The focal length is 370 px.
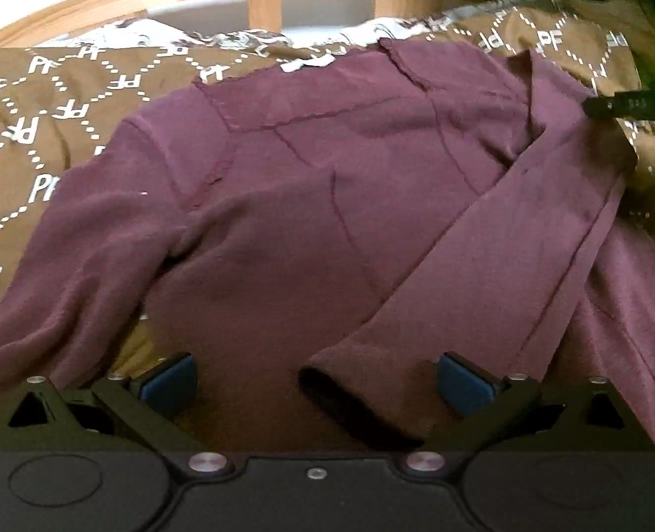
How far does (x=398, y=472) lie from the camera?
0.057 m

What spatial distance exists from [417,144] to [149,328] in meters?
0.250

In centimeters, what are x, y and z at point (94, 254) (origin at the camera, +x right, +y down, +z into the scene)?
(-14.2, -0.7, 19.5)

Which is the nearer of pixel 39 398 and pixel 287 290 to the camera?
pixel 39 398

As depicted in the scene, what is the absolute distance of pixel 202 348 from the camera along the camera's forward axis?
16.6 cm

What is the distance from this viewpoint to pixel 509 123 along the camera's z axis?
300 mm

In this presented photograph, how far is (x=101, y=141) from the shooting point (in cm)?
28.4

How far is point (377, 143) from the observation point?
0.963ft

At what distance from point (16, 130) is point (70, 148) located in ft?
0.199

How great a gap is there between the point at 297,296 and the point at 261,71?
0.842 feet

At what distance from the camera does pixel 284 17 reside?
18.02 inches

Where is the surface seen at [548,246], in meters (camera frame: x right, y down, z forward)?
(0.144, -0.013, 0.213)

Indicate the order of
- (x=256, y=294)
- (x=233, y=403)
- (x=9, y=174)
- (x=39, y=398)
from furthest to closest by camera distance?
(x=9, y=174) → (x=256, y=294) → (x=233, y=403) → (x=39, y=398)

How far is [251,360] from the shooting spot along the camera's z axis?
0.166 m

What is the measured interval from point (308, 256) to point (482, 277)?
0.336 feet

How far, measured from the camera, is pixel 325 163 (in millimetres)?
274

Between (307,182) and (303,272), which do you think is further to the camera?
(307,182)

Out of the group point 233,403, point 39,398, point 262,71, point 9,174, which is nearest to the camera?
point 39,398

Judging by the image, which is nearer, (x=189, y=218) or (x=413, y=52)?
(x=189, y=218)

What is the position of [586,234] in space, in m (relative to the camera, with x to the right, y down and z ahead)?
(0.183, -0.022, 0.216)

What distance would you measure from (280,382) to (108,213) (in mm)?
164

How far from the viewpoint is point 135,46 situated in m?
0.356

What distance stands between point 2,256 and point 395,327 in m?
0.261
